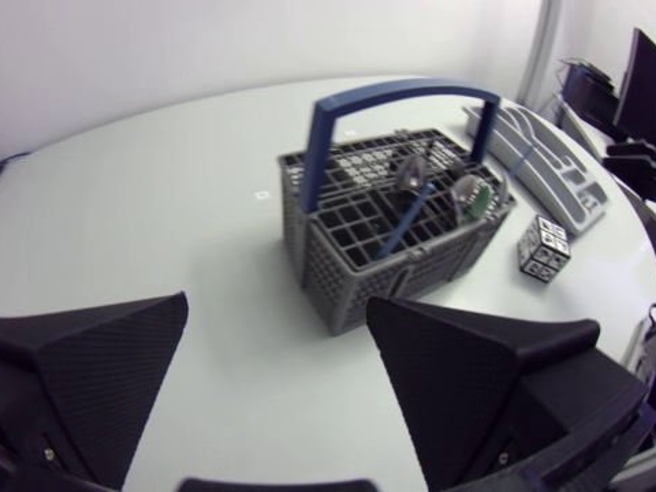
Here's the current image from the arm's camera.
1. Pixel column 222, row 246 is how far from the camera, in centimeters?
35.9
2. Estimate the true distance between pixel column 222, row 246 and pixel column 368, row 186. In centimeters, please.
19.5
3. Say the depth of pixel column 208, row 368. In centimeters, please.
26.6
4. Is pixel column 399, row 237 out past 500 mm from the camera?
no
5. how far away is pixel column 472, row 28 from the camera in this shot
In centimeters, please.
79.9
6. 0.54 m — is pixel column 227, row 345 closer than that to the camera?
yes
